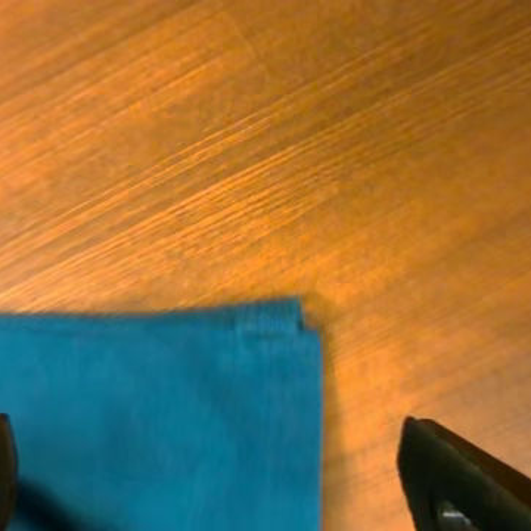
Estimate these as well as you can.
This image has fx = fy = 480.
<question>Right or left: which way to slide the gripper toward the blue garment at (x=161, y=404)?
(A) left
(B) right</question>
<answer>A</answer>
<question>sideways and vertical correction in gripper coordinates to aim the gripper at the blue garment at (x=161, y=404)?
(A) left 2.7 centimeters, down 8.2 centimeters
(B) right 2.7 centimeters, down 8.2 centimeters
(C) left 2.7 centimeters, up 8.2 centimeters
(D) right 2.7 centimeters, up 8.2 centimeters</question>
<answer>A</answer>
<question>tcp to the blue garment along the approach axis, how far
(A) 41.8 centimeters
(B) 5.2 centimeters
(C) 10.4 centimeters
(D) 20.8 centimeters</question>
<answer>C</answer>
